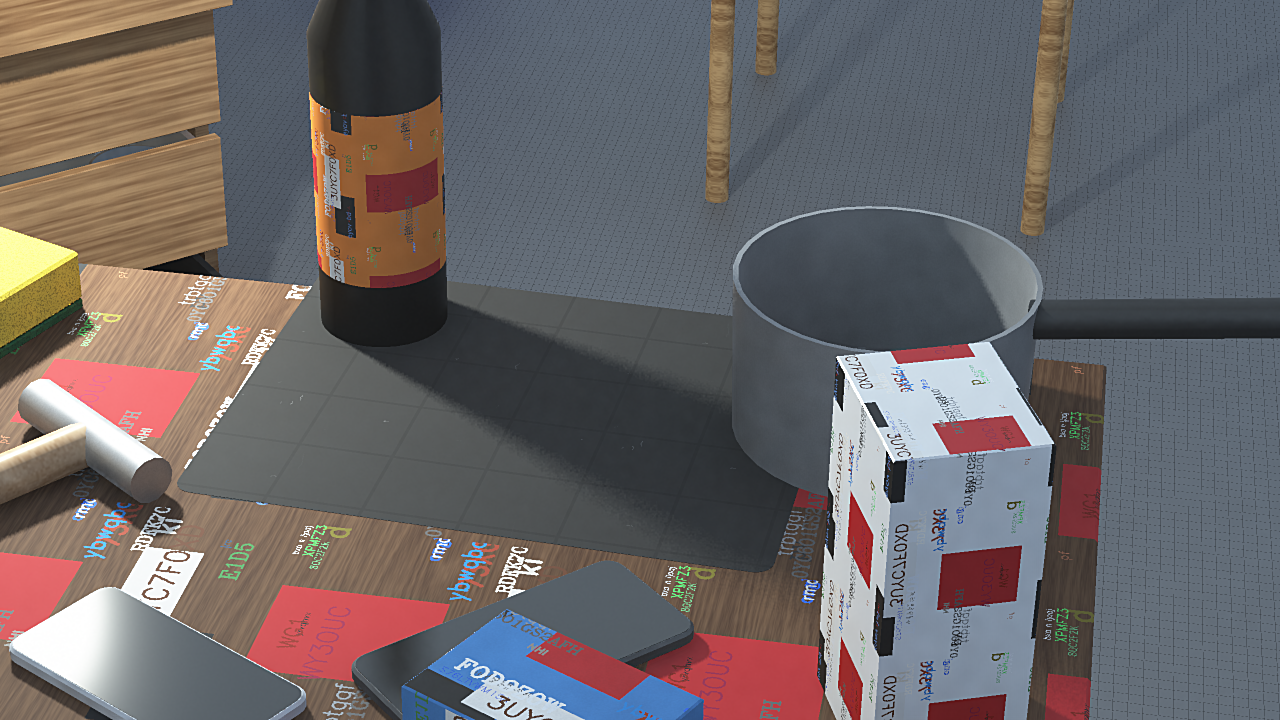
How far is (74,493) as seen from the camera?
1452mm

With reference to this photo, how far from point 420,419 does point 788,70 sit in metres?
2.12

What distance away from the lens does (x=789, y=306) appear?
155.9cm

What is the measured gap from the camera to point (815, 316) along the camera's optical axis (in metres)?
1.57

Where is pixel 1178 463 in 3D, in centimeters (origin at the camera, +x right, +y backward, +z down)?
(55.1, -275.5, 10.6)

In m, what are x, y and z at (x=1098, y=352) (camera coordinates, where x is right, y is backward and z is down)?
(0.502, -2.948, -0.008)

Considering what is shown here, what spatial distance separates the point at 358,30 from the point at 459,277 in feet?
5.19

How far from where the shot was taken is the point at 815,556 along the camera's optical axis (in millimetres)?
1411

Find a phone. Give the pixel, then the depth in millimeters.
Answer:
(149, 665), 1307 millimeters

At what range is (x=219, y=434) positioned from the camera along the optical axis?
1.50 metres

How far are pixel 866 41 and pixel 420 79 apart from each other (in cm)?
221.0

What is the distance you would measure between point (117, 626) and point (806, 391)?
1.244 feet

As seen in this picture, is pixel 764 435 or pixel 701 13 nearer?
pixel 764 435

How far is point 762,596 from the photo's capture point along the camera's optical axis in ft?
4.52

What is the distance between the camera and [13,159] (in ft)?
8.54

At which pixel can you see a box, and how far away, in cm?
[932, 537], 117.7 cm

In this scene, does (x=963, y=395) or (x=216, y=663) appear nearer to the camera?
(x=963, y=395)

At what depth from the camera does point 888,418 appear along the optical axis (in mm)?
1182

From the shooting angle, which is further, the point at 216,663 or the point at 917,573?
the point at 216,663
